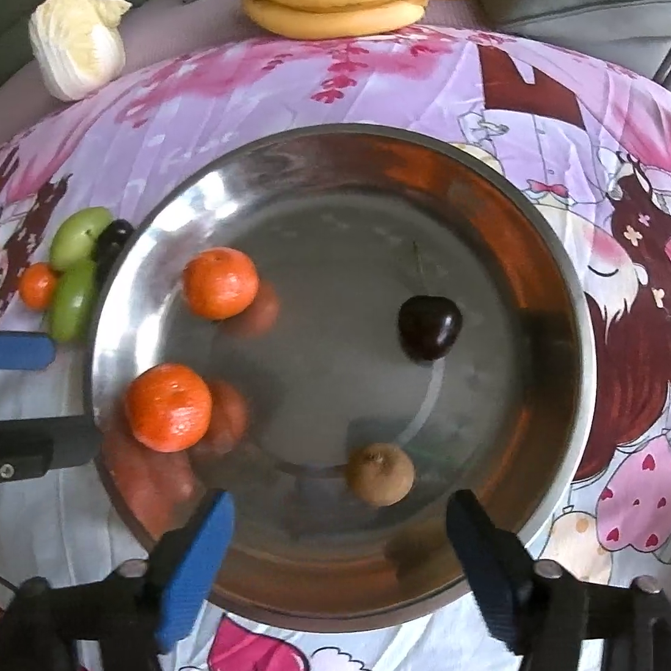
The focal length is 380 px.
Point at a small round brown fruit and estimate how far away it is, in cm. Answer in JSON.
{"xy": [378, 469], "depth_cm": 14.1}
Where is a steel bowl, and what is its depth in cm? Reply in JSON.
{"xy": [351, 218], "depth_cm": 18.3}
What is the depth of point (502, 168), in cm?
17.4
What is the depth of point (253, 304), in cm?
18.4
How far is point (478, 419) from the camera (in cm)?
15.7
